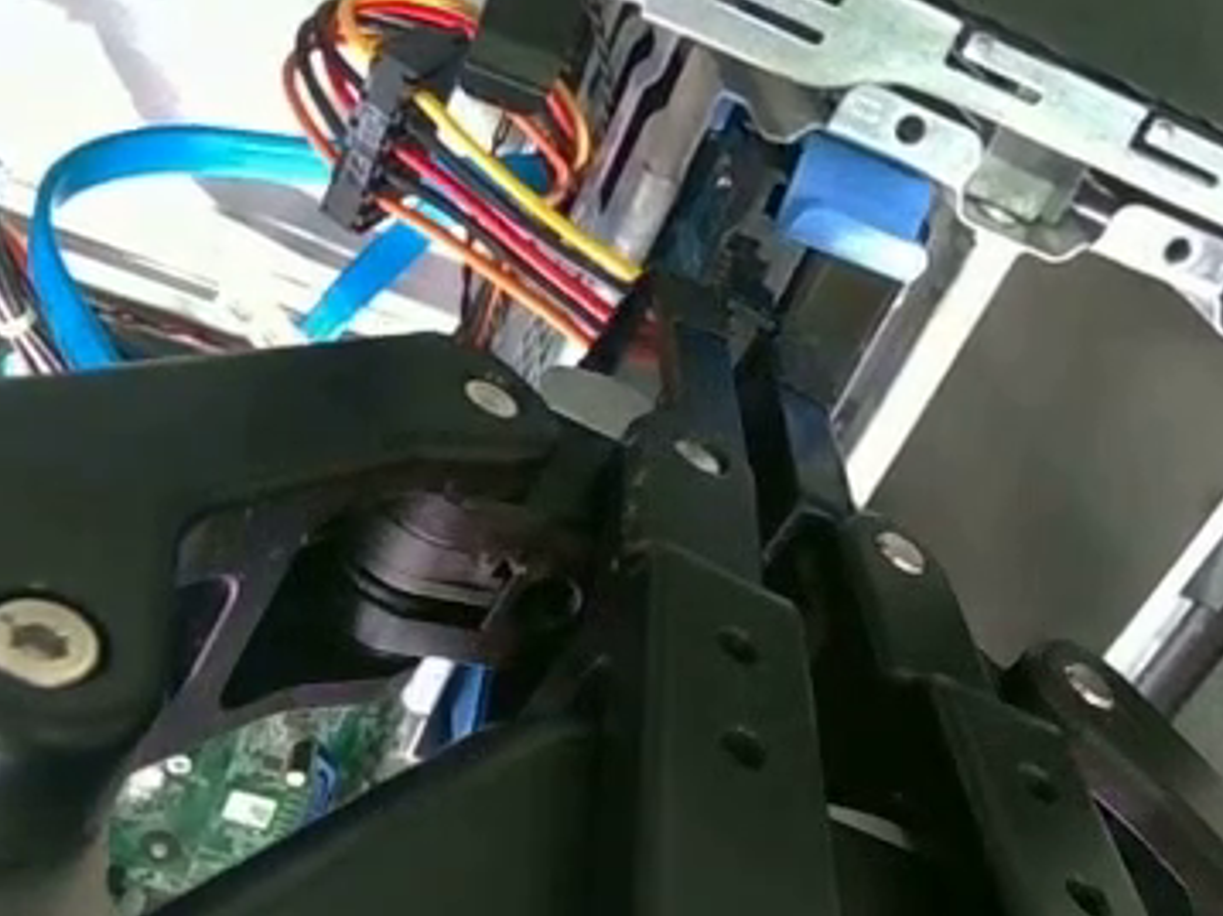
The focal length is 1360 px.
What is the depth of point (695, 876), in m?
0.07
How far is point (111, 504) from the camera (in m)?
0.08
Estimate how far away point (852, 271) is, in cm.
16.1
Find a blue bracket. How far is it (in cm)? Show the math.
Position in the image: (852, 203)
Edge pixels: (792, 181), (922, 232)
Size in the image = √((922 − 792)² + (232 − 181)²) = 140 px
True size ≈ 1.6 cm
Depth = focal length × true size / size in the image = 1360 × 1.6 / 140 = 15.5 cm
